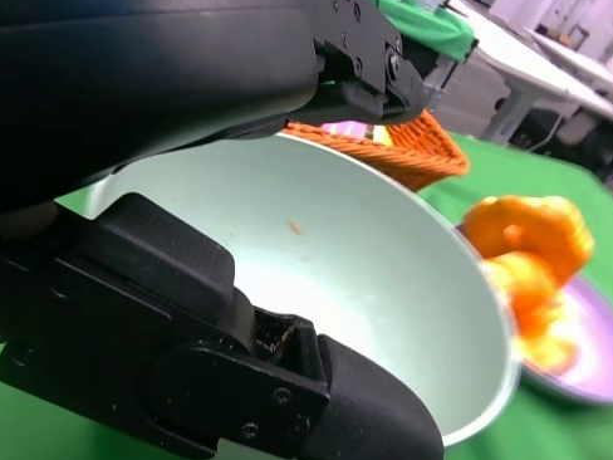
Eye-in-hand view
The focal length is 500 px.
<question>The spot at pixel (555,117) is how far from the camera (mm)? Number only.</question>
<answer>1886</answer>
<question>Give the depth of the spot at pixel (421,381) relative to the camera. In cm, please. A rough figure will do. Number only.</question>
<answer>25</answer>
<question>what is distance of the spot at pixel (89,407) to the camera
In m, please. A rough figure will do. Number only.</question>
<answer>0.07</answer>
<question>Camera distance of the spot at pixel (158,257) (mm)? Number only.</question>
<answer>80</answer>
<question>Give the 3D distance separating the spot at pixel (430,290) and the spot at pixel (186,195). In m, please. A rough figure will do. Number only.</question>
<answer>0.15</answer>
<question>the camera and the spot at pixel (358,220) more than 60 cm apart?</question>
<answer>No</answer>
